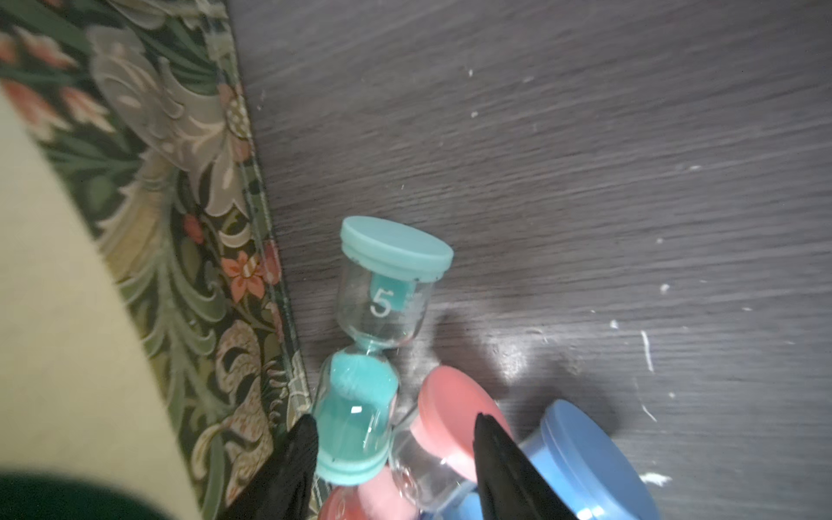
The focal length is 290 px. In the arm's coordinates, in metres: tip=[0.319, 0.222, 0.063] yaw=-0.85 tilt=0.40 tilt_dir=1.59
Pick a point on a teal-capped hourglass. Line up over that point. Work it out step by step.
Teal-capped hourglass: pixel (397, 261)
Where the gripper would land: (429, 374)
Gap right in the image ≈ -0.010 m
Gap up in the image ≈ 0.048 m
Image right, in the arm's axes = (cos(yaw), sin(yaw)) = (cos(-0.85), sin(-0.85)) = (0.660, -0.751)
Image up, in the arm's axes = (-sin(yaw), cos(yaw)) = (0.751, 0.660)
Move = gap right * image right + gap up * image up = -0.010 * (0.660, -0.751) + 0.048 * (0.751, 0.660) = (0.029, 0.039) m
Target = tip + move = (0.319, 0.222) + (0.029, 0.039) = (0.348, 0.261) m
Distance to move = sqrt(0.029^2 + 0.039^2) = 0.049 m
Already lined up (within 0.02 m)? 0.049 >= 0.02, so no
